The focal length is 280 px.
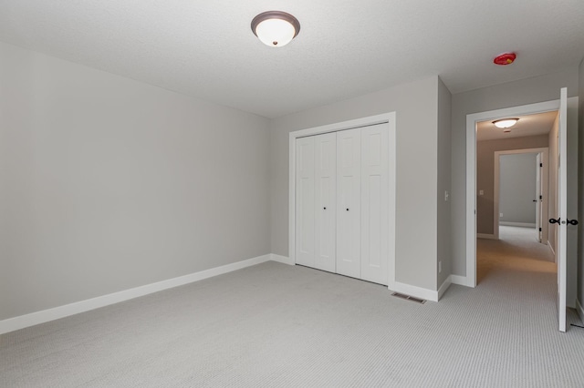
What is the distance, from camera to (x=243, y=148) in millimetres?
4402

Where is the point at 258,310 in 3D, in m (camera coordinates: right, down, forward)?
(-0.34, 1.17, 2.80)

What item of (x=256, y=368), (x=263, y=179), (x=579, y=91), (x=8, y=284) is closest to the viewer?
(x=256, y=368)

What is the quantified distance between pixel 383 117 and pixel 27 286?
406 centimetres

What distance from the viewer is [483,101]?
346 centimetres

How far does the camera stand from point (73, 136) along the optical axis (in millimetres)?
2756

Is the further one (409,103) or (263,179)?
(263,179)

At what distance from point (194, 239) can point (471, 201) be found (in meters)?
3.65

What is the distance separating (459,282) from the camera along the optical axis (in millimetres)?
3602

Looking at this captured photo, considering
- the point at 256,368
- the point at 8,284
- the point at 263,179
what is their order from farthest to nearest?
the point at 263,179, the point at 8,284, the point at 256,368

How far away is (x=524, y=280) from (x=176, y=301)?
14.5 ft

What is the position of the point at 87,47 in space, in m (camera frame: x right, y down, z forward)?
(-1.82, -1.30, 2.47)

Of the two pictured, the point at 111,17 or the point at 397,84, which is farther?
the point at 397,84

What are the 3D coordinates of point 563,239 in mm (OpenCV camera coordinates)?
(2305, 391, 2359)

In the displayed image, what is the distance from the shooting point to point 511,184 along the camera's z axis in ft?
30.5

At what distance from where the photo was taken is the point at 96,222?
2.89 meters

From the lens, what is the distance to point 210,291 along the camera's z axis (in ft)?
10.9

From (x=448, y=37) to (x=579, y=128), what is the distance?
1824 mm

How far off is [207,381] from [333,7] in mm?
2613

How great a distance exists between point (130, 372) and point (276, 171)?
136 inches

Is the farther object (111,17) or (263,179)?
(263,179)

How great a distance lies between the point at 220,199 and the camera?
4.08 m

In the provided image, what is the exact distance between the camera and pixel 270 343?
7.15 ft
